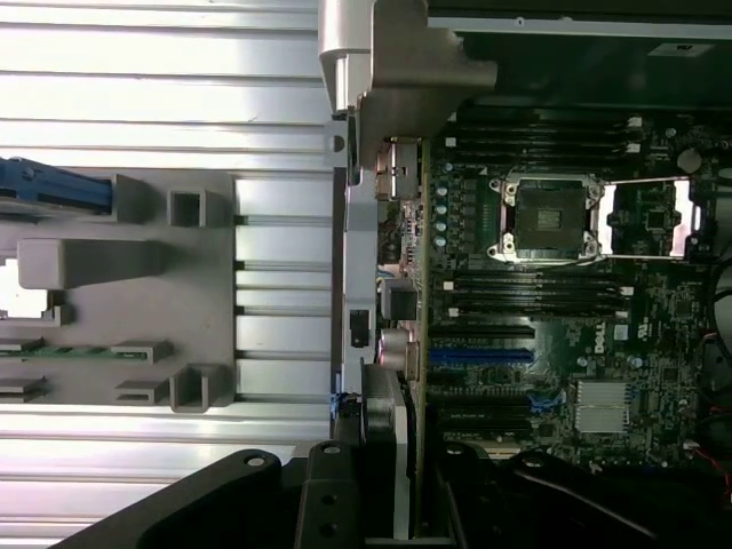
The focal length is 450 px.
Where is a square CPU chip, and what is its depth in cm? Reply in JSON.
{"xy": [550, 206], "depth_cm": 37.1}
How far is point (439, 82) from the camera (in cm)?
9.0
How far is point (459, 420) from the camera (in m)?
0.39
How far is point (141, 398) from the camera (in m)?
0.38
